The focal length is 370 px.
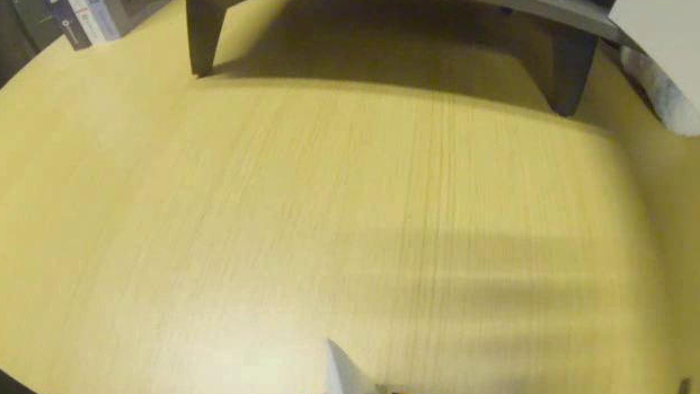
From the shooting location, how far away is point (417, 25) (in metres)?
0.344

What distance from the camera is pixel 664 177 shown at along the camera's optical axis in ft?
0.739

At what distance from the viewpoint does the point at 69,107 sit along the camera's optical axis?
328 mm

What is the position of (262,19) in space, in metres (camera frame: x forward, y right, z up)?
(0.363, -0.097, 0.233)

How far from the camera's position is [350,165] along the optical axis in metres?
0.234

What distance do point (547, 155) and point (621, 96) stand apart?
162 millimetres

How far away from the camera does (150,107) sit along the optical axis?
0.960 feet

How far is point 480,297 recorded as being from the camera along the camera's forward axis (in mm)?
180

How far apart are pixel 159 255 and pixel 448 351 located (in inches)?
7.19

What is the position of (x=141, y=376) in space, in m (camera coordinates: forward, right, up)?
(0.166, -0.125, -0.113)

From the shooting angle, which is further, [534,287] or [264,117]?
[264,117]

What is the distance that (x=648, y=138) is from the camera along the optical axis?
0.251 meters

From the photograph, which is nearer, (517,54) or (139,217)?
(139,217)

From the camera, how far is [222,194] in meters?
0.229

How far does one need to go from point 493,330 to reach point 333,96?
21.4 centimetres

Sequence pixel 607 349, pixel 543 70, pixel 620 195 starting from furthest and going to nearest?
pixel 543 70, pixel 620 195, pixel 607 349

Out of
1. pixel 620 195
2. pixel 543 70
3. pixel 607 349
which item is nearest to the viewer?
pixel 607 349

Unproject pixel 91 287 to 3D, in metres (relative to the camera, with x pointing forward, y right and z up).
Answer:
(0.201, -0.178, -0.060)

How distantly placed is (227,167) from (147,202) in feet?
0.211

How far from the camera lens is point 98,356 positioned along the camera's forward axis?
0.570 ft

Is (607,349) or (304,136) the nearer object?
(607,349)

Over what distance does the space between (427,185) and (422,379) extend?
0.421ft

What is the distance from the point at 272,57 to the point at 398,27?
13.1 cm
